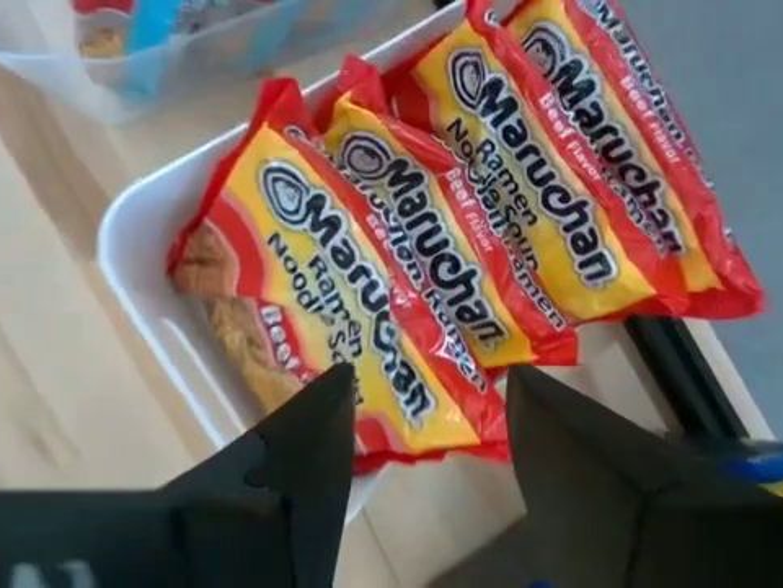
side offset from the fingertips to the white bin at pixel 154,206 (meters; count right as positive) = -0.093
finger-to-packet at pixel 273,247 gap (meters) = 0.092
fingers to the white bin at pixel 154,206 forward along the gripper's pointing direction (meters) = 0.091
